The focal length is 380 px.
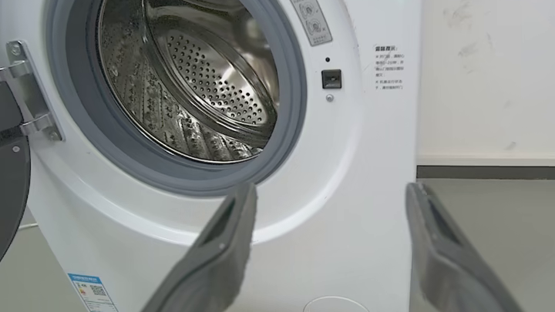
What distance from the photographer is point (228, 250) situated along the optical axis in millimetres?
95

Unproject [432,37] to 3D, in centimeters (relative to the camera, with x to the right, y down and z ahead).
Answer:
(37.8, -29.1, 91.4)

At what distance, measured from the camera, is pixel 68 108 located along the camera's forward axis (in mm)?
573

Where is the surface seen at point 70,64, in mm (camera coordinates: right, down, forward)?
(-273, -121, 548)

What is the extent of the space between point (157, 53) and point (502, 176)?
37.66 inches

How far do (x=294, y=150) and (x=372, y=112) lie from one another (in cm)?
12.2

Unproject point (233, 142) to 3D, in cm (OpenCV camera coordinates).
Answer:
(-9.9, -2.8, 88.7)

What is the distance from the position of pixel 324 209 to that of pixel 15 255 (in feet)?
3.158

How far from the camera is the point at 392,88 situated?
0.410 metres

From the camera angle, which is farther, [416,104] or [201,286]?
[416,104]

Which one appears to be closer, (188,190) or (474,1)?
(188,190)

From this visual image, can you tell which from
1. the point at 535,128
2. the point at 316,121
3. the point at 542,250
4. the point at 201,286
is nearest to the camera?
the point at 201,286

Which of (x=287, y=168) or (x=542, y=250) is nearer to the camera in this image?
(x=287, y=168)

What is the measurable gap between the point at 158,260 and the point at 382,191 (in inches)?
15.41

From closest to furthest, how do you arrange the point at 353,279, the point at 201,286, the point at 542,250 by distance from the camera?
the point at 201,286
the point at 353,279
the point at 542,250

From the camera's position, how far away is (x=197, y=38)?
87.3 centimetres

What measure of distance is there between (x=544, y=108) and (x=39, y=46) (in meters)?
1.059

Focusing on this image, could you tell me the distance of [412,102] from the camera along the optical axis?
411 mm

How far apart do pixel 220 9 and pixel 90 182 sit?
42.7 centimetres

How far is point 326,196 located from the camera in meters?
0.504

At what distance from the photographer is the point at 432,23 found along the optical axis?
0.899m

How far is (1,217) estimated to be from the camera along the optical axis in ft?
1.784

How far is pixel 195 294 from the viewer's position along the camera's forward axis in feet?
0.274
